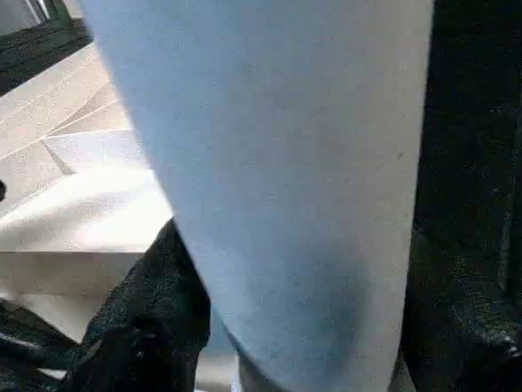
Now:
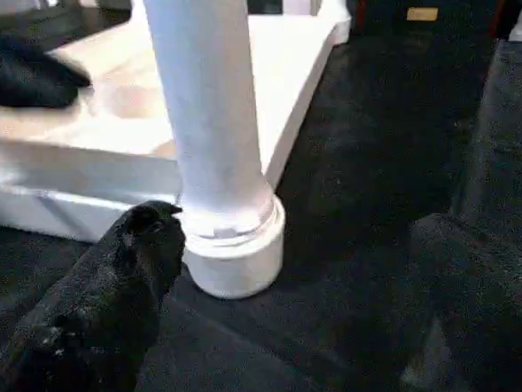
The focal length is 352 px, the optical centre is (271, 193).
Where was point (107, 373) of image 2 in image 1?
on the gripper
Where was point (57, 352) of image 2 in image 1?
on the gripper
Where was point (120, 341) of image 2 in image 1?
on the gripper
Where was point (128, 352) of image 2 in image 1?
on the gripper
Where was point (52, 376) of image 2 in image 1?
on the gripper
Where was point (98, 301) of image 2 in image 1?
on the gripper
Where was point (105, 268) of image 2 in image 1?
on the gripper
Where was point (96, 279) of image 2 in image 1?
on the gripper
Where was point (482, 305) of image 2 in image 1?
on the gripper
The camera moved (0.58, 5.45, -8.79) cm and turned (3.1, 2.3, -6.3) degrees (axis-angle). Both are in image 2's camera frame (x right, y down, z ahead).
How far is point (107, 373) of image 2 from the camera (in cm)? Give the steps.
Match in image 1: it moves with the camera, so can't triangulate
Estimated depth ≈ 6.2 cm
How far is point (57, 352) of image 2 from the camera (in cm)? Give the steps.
Match in image 1: it moves with the camera, so can't triangulate
Estimated depth ≈ 5.3 cm
